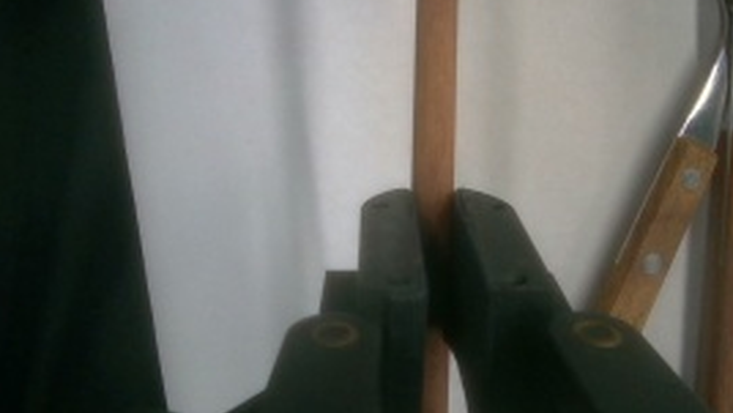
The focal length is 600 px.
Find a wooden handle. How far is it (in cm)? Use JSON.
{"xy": [679, 187], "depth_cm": 16.7}
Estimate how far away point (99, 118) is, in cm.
15.5
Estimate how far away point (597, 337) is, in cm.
6.5
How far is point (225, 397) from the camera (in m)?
0.16
